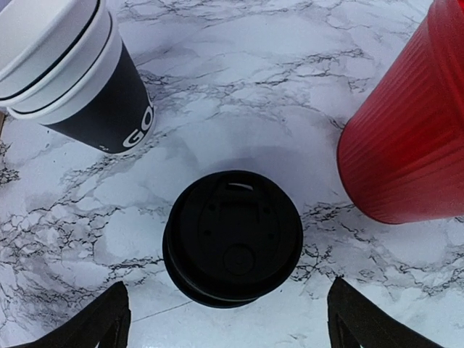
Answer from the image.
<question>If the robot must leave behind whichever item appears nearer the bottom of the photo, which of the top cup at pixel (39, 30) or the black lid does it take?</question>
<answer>the top cup</answer>
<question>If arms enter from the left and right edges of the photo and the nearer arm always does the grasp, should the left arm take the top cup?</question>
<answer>yes</answer>
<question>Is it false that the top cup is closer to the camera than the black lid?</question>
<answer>no</answer>
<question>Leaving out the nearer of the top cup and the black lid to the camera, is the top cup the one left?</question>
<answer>no</answer>
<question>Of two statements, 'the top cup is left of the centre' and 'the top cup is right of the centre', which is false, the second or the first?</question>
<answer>the second</answer>
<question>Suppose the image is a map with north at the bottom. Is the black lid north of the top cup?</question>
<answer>yes</answer>
